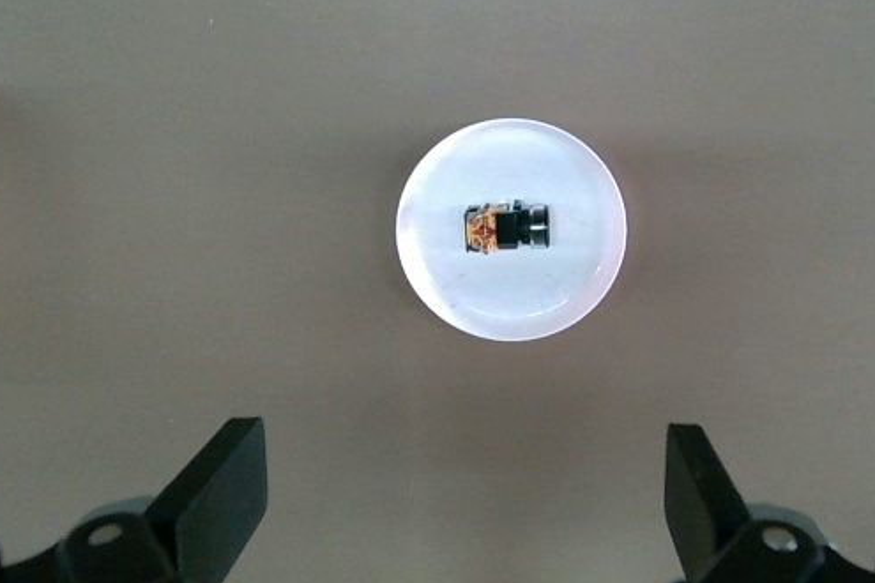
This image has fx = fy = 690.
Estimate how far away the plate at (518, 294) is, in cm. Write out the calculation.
Actual size ≈ 18.6 cm
Edges: (396, 229), (626, 229)
Size in the image = 626 - 396 = 230 px
Depth = focal length * actual size / size in the image = 690 * 18.6 / 230 = 55.8 cm
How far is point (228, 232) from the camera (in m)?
0.57
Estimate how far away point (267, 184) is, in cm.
56.2
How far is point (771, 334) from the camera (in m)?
0.58
